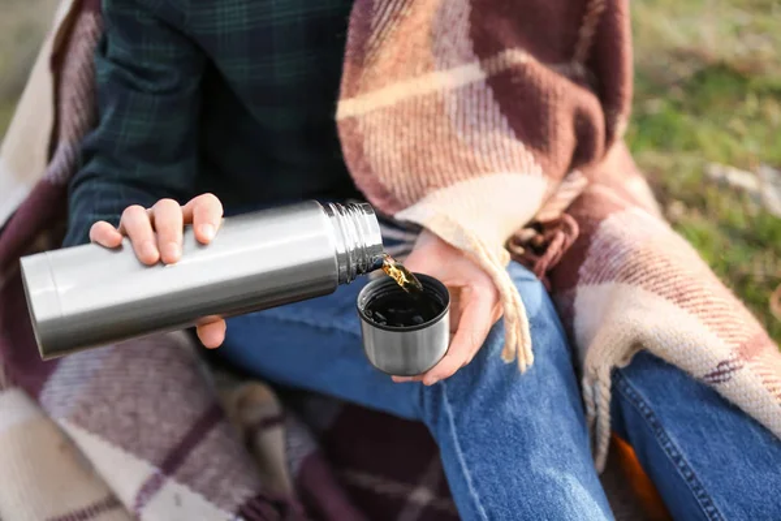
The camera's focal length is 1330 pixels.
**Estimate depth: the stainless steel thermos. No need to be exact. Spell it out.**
eighty-five centimetres

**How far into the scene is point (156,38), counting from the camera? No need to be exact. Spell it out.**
one hundred seven centimetres

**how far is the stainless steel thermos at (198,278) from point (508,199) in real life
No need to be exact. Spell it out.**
thirty-two centimetres

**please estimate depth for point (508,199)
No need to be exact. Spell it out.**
one hundred eight centimetres

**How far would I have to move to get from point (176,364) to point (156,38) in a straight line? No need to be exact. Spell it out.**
twenty-nine centimetres

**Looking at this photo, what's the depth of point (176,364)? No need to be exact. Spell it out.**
one hundred eighteen centimetres

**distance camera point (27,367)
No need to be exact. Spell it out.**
one hundred fourteen centimetres

